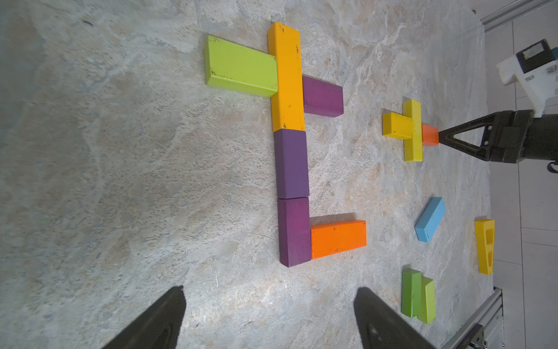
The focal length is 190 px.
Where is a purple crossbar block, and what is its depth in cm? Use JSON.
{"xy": [291, 153], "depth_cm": 17.9}
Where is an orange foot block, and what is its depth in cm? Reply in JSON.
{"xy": [340, 236], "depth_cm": 20.8}
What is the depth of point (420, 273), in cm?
29.6
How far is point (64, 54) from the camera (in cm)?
11.4
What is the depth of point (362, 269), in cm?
24.8
